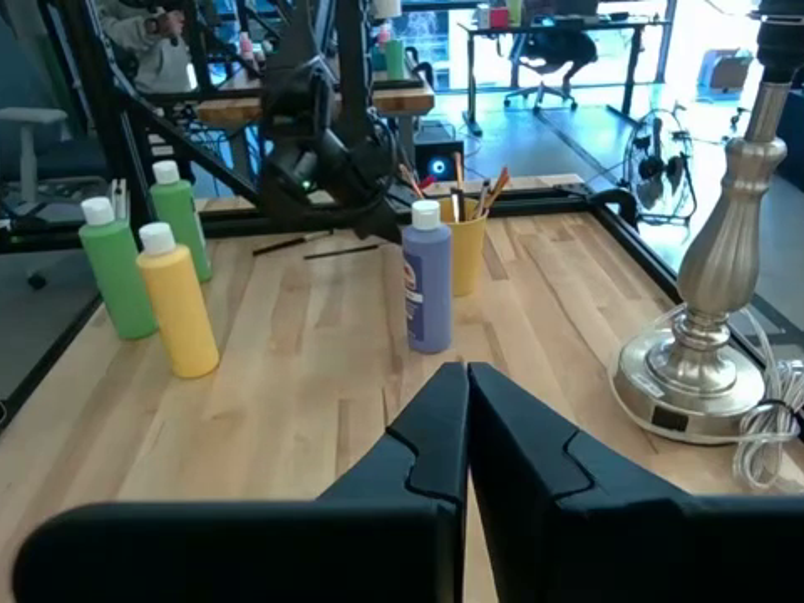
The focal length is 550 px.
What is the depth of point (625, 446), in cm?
47.0
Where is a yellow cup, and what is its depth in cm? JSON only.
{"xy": [469, 231], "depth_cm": 64.1}
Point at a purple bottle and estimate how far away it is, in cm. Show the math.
Location: (429, 237)
Edge pixels: (406, 277), (451, 277)
Span in pixels = 451 - 406 = 45 px
Real span ≈ 4.6 cm
Depth = focal length * real span / span in pixels = 550 * 4.6 / 45 = 56.2 cm
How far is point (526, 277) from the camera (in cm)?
72.6
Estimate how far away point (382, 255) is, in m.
0.802
